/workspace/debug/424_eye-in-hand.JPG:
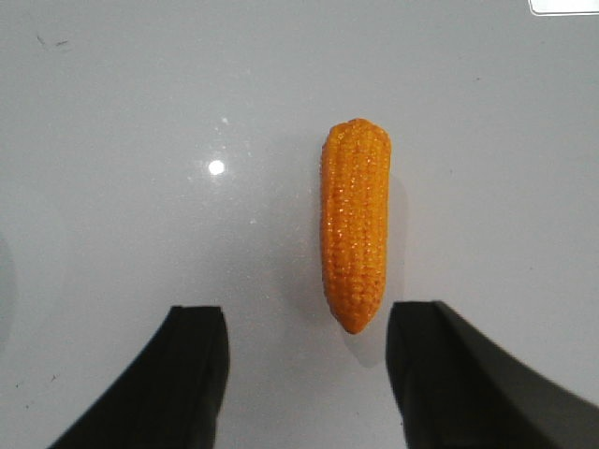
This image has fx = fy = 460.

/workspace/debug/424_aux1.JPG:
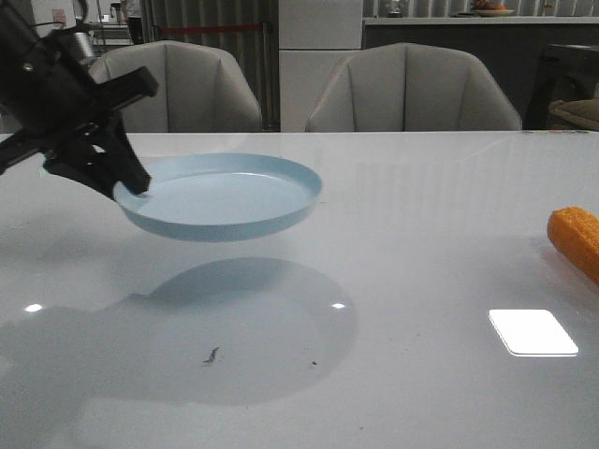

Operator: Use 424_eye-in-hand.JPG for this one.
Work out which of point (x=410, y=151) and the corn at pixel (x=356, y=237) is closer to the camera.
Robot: The corn at pixel (x=356, y=237) is the nearer one.
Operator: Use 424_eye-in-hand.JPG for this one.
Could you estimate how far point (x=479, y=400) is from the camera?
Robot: Maybe 7.7 centimeters.
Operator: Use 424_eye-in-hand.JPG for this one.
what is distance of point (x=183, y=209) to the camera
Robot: Approximately 32.8 centimeters.
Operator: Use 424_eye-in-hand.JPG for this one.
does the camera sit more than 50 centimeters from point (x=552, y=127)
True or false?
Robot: false
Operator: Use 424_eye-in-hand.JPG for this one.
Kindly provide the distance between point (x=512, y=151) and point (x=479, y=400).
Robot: They're about 28.8 centimeters apart.
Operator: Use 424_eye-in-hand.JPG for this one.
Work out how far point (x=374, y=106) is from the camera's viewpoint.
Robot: 35.2 centimeters or so.
